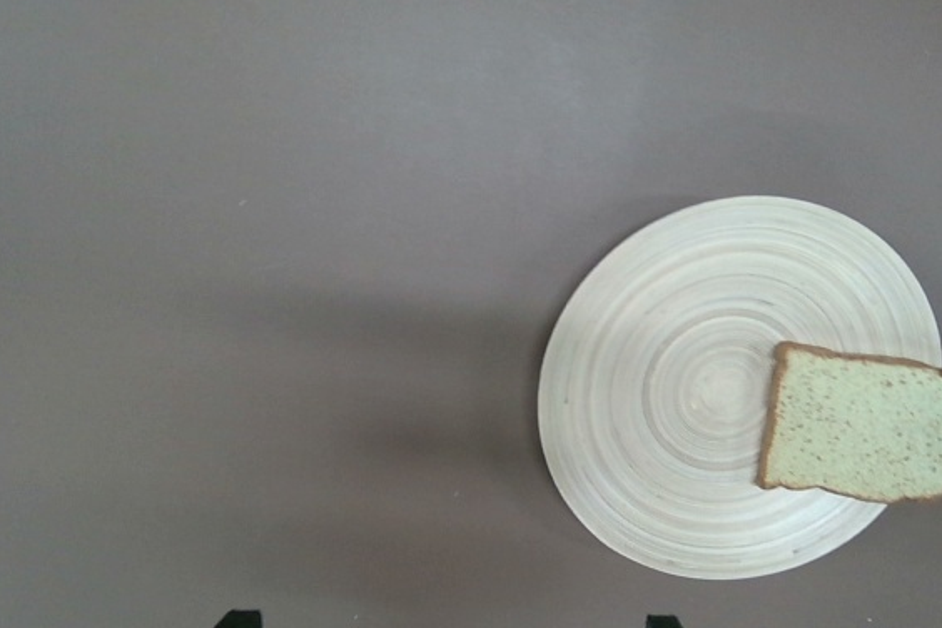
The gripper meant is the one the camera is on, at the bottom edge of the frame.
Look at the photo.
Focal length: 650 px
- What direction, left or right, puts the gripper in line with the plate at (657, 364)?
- right
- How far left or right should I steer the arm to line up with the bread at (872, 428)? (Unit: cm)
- right 28.6 cm
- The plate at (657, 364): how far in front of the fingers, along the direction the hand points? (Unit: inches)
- approximately 13.3 in
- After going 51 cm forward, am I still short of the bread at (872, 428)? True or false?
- false
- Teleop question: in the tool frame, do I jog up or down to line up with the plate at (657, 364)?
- up
